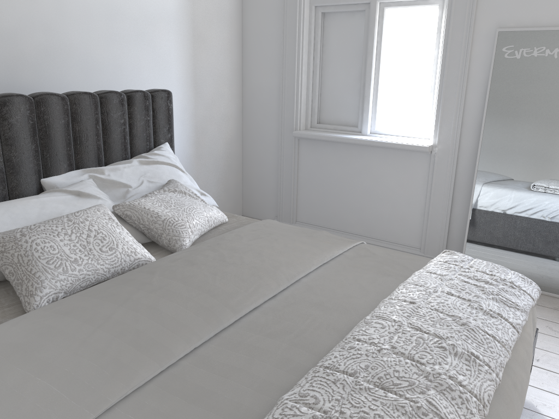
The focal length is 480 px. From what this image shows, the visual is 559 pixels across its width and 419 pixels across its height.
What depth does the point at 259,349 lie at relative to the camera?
1325 mm

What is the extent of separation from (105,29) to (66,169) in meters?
1.08

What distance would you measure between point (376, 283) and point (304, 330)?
444 mm

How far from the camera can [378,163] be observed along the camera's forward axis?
3.54 metres

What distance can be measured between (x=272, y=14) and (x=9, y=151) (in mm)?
2373

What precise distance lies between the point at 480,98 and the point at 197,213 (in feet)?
6.49

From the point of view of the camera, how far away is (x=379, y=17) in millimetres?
3399

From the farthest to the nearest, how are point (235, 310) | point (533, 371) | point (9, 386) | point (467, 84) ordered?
point (467, 84), point (533, 371), point (235, 310), point (9, 386)

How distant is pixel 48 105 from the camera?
7.24 feet

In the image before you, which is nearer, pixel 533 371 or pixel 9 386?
pixel 9 386

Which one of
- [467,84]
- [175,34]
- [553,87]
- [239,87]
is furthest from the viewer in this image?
[239,87]

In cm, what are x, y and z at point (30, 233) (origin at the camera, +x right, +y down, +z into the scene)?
(-86, 9, 167)

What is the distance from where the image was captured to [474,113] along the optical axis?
122 inches

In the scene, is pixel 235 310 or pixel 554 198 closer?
pixel 235 310

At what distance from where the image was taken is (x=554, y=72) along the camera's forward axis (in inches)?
109

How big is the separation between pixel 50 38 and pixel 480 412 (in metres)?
2.72

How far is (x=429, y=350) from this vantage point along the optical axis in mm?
1245

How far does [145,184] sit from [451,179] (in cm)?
199

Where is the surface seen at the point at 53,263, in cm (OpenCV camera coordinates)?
(-76, 19, 162)

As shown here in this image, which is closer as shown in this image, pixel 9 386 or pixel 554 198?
pixel 9 386

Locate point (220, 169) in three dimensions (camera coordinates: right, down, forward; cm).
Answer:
(-49, -32, 404)

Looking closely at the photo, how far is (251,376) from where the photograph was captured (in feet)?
3.98

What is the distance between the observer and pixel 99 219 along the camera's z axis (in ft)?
6.14
